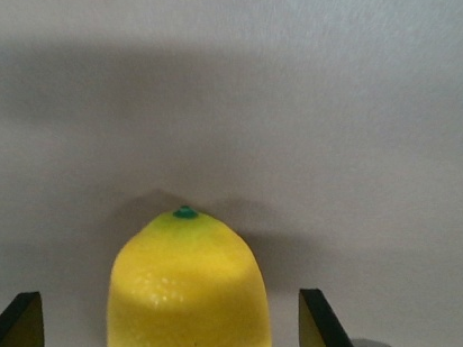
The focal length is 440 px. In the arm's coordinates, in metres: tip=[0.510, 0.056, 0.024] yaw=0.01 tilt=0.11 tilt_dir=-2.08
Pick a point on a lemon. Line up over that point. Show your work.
Lemon: at (188, 311)
Where the gripper would land: (170, 298)
Error right in the image ≈ 0.009 m
Error up in the image ≈ 0.011 m, after correcting for the viewing angle (in raw pixels, the point is below the landing spot)
Image right, in the arm's axes = (cos(yaw), sin(yaw)) = (cos(0.01), sin(0.01)) = (1.000, 0.010)
Image up, in the arm's axes = (-sin(yaw), cos(yaw)) = (-0.010, 1.000)
Move = error right * image right + error up * image up = 0.009 * (1.000, 0.010) + 0.011 * (-0.010, 1.000) = (0.009, 0.011) m
New position = tip + move = (0.510, 0.056) + (0.009, 0.011) = (0.519, 0.067) m
Length of the move = sqrt(0.009^2 + 0.011^2) = 0.014 m
Lined up before moving (within 0.02 m)? 0.014 < 0.02, so yes
